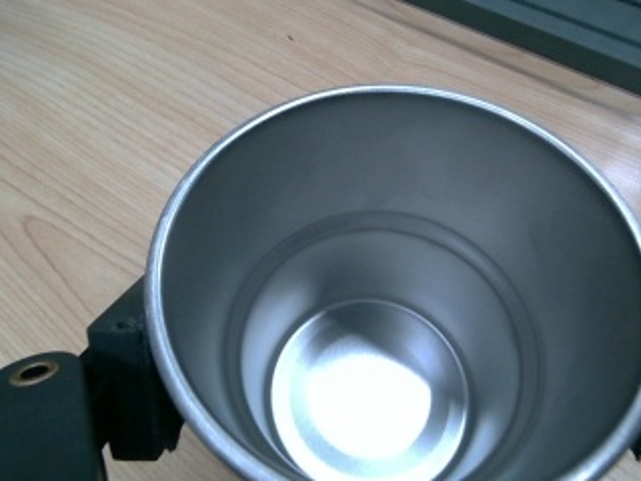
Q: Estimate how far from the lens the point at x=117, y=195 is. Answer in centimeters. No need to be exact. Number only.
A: 18
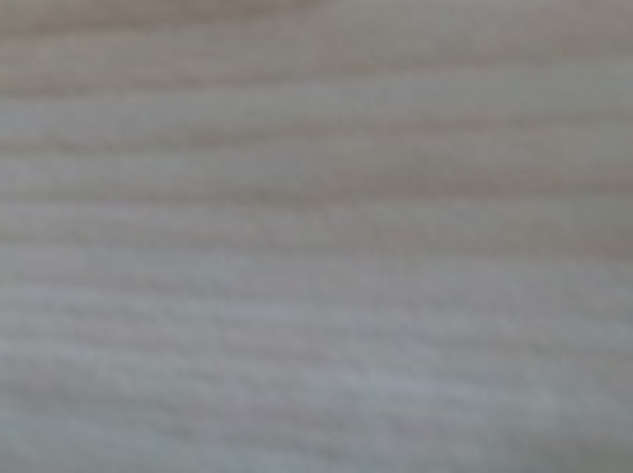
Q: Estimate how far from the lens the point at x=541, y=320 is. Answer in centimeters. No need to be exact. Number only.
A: 13
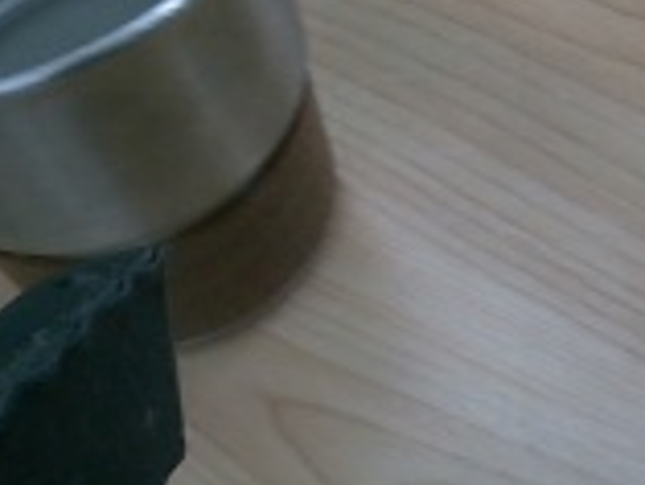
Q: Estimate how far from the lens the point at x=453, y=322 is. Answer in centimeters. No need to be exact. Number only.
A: 18
